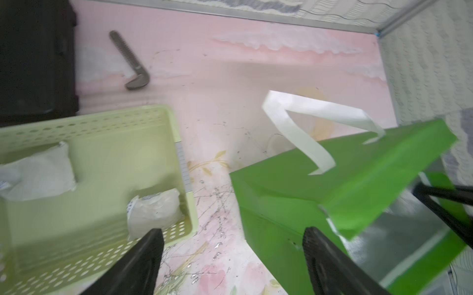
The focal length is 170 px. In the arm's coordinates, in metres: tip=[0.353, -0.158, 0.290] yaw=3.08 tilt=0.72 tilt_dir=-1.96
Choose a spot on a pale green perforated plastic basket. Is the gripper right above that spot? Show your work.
Pale green perforated plastic basket: at (89, 124)
Going straight down, the gripper lands at: (199, 197)
Error right in the picture ≈ -0.193 m
Error up in the picture ≈ 0.120 m
Picture right, in the arm's axes = (cos(yaw), sin(yaw)) = (cos(3.08), sin(3.08)) = (-0.998, 0.062)
Picture up, in the arm's axes = (-sin(yaw), cos(yaw)) = (-0.062, -0.998)
Move = error right × picture right + error up × picture up = -0.193 × (-0.998, 0.062) + 0.120 × (-0.062, -0.998) = (0.185, -0.132) m
Goal = tip + move = (0.353, -0.158) + (0.185, -0.132) = (0.538, -0.290) m
Distance to move = √(0.185² + (-0.132)²) = 0.227 m
Lined up (within 0.02 m)? 0.227 ≥ 0.02, so no
